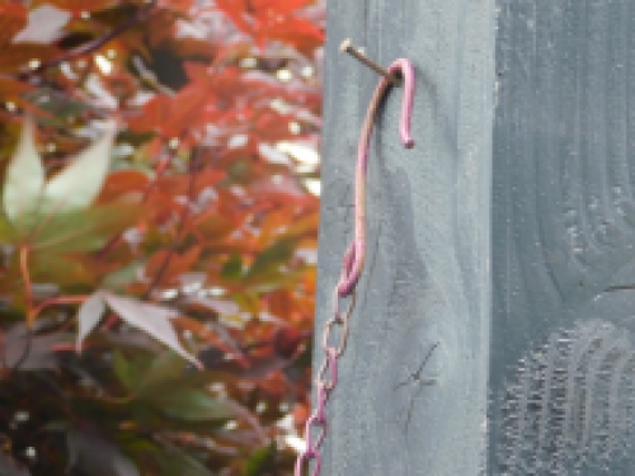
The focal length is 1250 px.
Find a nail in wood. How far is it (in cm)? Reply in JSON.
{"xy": [367, 61], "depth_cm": 42.7}
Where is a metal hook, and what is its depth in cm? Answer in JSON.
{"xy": [363, 165], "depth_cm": 43.6}
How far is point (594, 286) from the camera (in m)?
0.40
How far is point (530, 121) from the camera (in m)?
0.40
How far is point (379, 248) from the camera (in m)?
0.45
